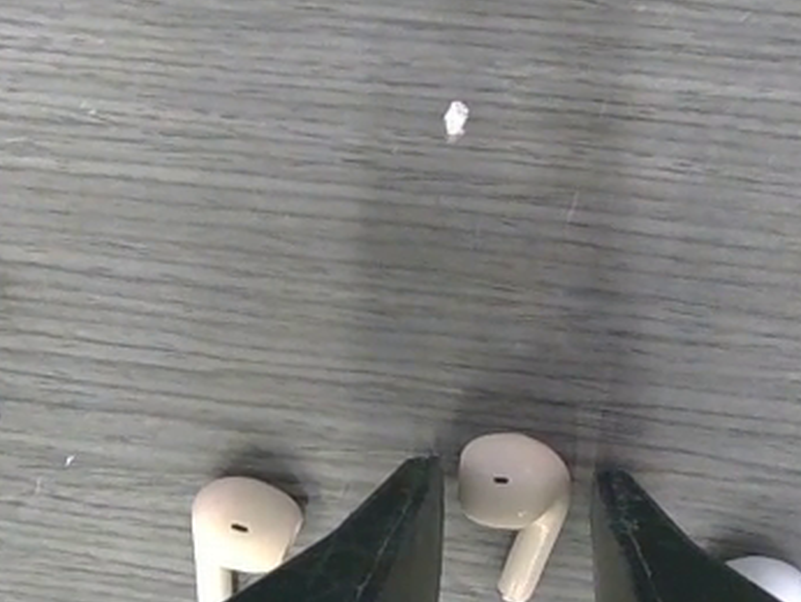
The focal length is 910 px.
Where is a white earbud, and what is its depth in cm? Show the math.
Pixel: (244, 522)
Opposite edges: (195, 545), (290, 545)
Size in pixels = 290 - 195 = 95 px
Real size ~ 1.6 cm
Distance = focal length * real size / size in pixels = 910 * 1.6 / 95 = 15.3 cm
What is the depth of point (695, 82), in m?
0.128
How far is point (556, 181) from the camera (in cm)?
13.5
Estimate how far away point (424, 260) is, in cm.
14.1
